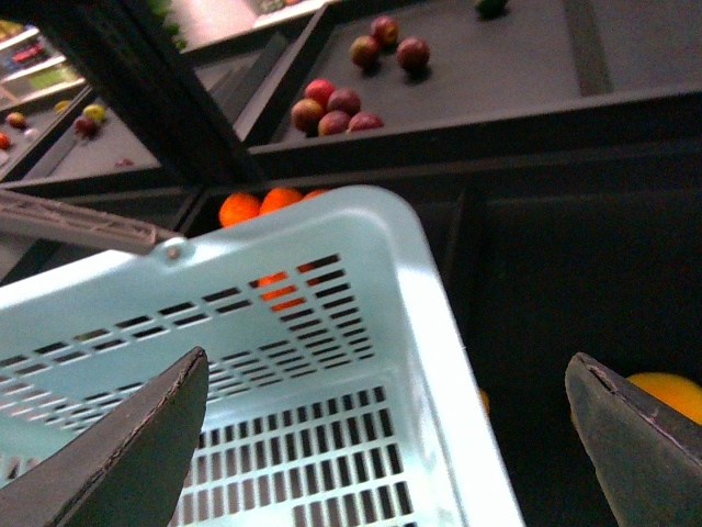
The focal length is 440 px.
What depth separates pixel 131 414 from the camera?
0.07m

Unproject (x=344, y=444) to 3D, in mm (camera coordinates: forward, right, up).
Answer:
(365, -5, -147)

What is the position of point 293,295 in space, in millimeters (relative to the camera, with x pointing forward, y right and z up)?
(267, -35, -17)

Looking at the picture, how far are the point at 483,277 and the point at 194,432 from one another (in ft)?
1.94

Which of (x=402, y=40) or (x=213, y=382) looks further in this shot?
(x=402, y=40)

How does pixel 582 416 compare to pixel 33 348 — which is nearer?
pixel 582 416

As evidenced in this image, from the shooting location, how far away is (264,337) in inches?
12.01

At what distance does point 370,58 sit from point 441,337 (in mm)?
1091

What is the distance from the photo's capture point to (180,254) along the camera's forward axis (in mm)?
236

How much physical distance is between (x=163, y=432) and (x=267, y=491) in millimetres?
328

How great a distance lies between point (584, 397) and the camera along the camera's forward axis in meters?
0.09

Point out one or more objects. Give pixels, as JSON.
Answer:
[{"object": "yellow-orange fruit", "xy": [665, 396]}, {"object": "small dark green fruit", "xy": [490, 8]}]

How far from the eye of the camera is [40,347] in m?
0.27

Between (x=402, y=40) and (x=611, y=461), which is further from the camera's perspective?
(x=402, y=40)

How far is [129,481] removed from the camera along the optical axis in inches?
2.74

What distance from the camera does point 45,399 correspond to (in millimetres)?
322

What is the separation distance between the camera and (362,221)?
0.23 m
